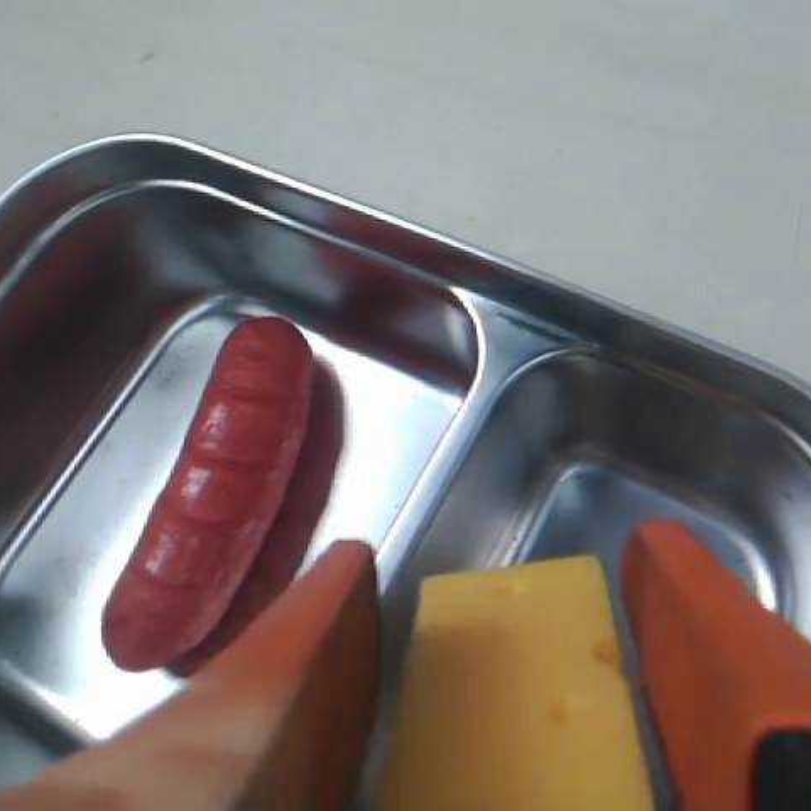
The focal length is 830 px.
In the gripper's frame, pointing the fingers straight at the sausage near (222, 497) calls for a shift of 69mm left and 27mm down.
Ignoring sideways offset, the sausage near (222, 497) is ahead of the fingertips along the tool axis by 80mm.
